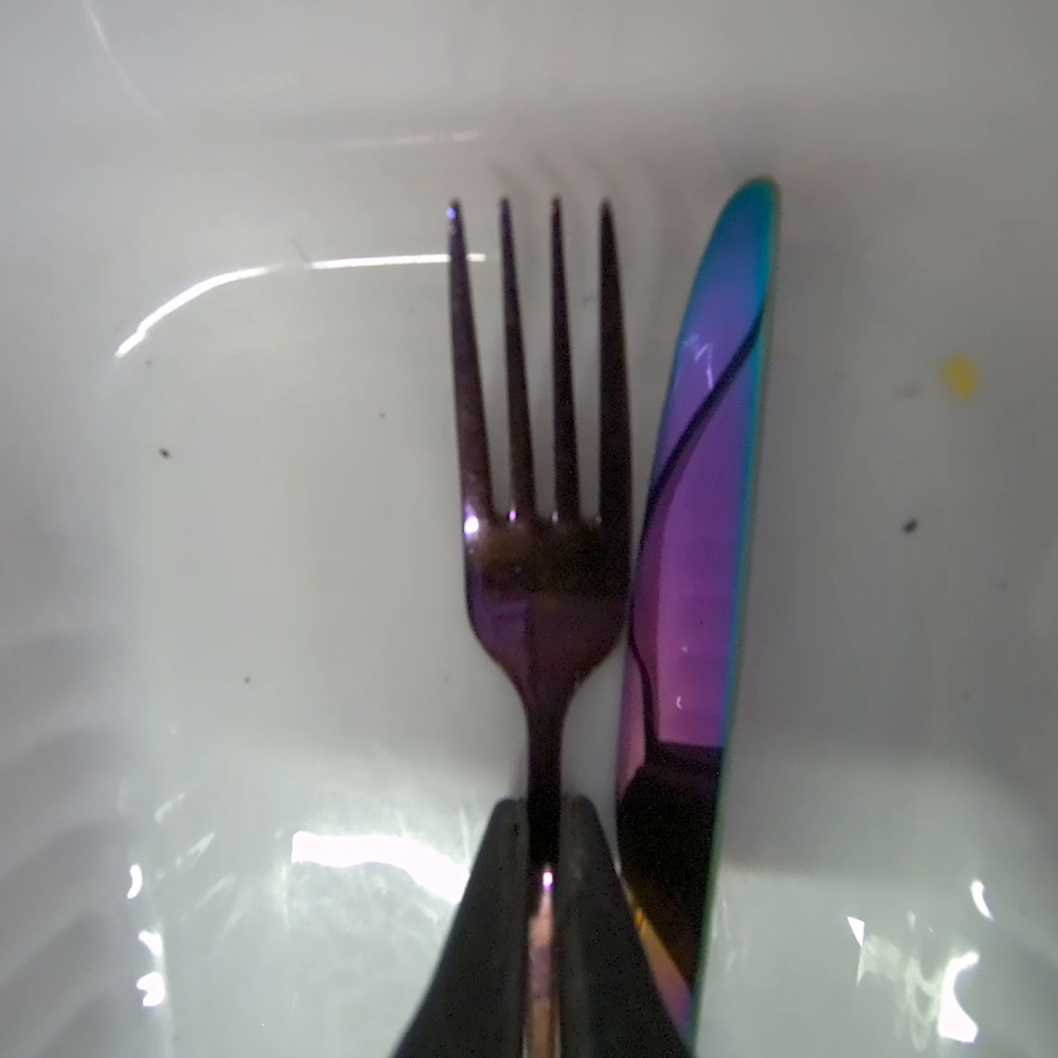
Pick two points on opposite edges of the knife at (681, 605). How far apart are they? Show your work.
Physical size ≈ 1.4 cm
Opposite edges: (630, 601), (741, 611)
Size in the image = √((741 - 630)² + (611 - 601)²) = 111 px
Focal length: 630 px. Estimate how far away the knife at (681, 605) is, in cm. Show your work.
Depth = focal length × physical size / size in the image = 630 × 1.4 / 111 = 7.9 cm
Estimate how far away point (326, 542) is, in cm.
9.2
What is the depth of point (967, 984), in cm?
8.9
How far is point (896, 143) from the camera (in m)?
0.073
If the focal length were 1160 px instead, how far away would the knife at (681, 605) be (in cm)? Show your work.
Depth = focal length × physical size / size in the image = 1160 × 1.4 / 111 = 14.6 cm
